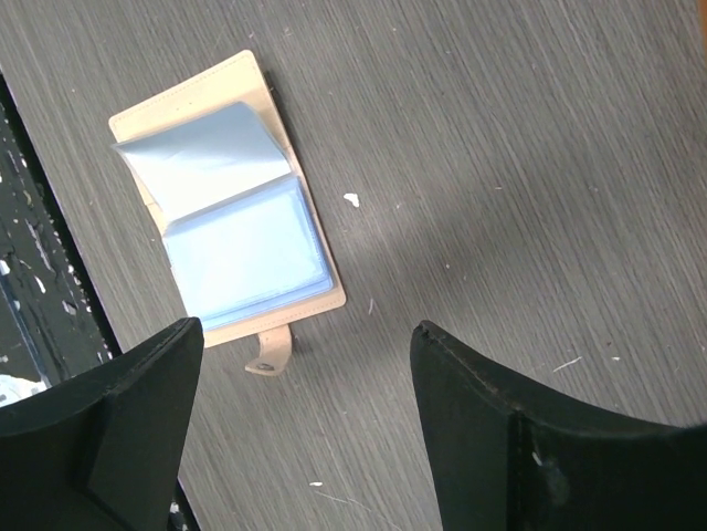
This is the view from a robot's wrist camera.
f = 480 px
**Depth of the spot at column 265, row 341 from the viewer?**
11.8 inches

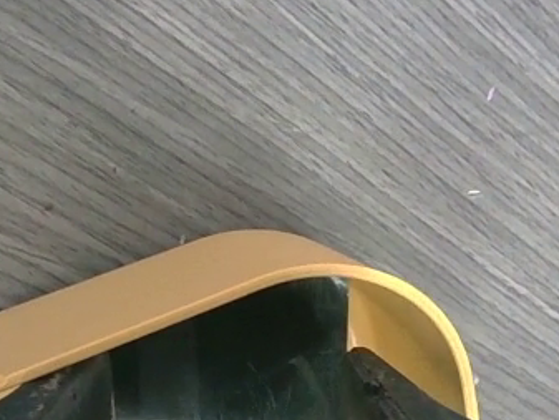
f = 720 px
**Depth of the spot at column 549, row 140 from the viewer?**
7.6 inches

